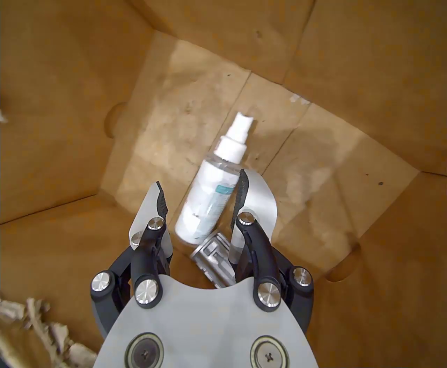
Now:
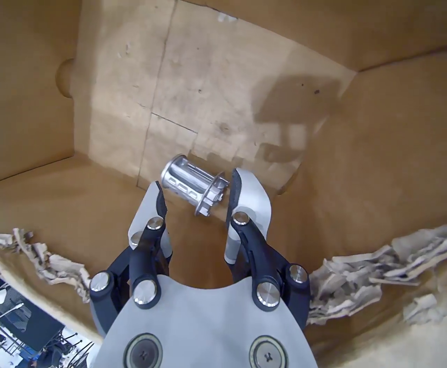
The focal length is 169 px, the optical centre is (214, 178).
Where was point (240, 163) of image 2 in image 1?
[286, 236]
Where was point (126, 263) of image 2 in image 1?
on the gripper
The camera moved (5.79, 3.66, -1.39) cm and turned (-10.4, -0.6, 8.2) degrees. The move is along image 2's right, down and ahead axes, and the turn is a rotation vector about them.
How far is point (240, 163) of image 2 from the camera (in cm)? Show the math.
Match in image 1: (286, 236)
Lens distortion: small
Corrected for the turn = (286, 236) rotated by (10.4, 0.6, -8.2) degrees = (290, 193)
Parallax in x = 290 - 240 = 50 px
Pixels from centre = 290 - 214 = 76 px
Depth = (focal length * move right - pixels from centre * move ahead) / parallax = (169 * 5.79 - 76 * (-1.39)) / 50 = (978.51 - (-105.64)) / 50 = 1084.15 / 50 = 21.7 cm
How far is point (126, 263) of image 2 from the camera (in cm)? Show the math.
Match in image 1: it moves with the camera, so can't triangulate
Depth by eye ~ 8.1 cm
